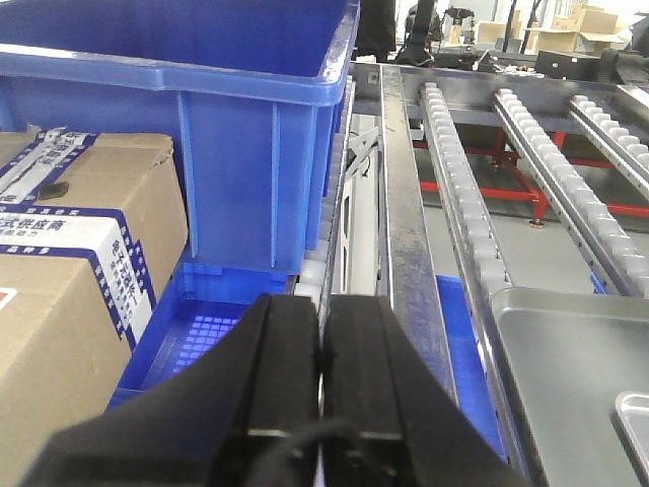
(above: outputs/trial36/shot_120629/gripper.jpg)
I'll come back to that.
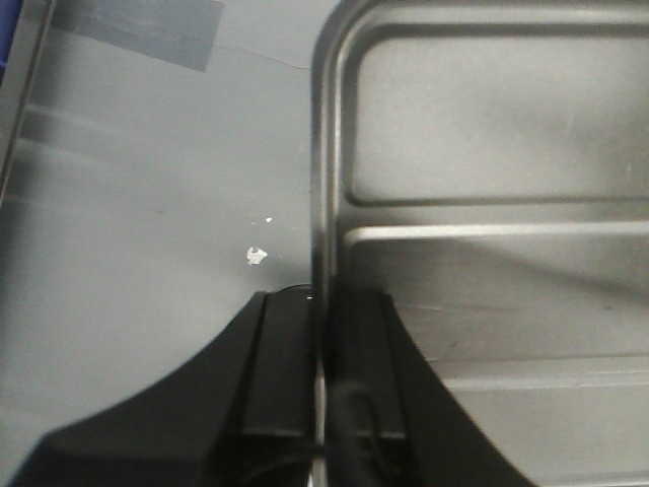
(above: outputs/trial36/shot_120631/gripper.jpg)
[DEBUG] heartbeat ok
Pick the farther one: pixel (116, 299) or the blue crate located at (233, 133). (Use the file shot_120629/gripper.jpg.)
The more distant is the blue crate located at (233, 133).

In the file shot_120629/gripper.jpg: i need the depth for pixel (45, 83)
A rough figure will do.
It's roughly 35 centimetres from the lens.

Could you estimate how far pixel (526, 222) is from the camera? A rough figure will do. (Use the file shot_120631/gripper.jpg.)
12 centimetres.

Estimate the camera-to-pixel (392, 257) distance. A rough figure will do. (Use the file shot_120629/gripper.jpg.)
Its depth is about 44 centimetres.

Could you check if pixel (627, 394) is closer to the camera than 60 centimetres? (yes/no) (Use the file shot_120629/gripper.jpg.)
yes

